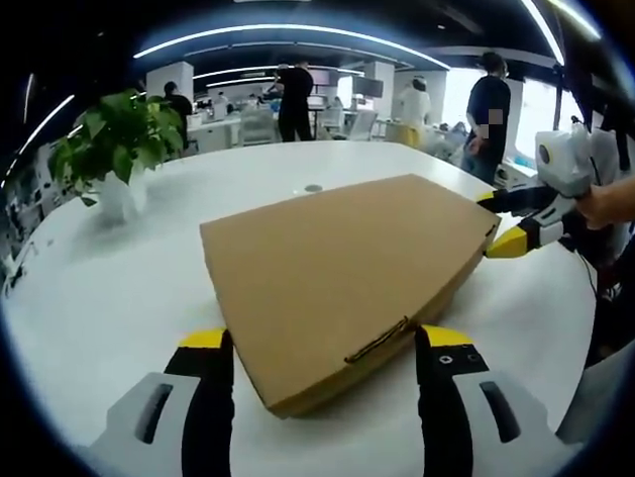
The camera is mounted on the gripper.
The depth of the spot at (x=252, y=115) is 252cm.
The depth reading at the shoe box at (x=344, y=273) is 12cm.
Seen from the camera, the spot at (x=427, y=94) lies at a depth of 252cm.
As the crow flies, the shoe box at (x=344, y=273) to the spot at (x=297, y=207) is 8cm.
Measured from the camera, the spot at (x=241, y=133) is 260cm away.
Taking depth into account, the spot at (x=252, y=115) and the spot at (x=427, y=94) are 274cm apart.
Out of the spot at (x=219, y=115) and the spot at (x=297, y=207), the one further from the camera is the spot at (x=219, y=115).
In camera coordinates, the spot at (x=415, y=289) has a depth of 11cm.
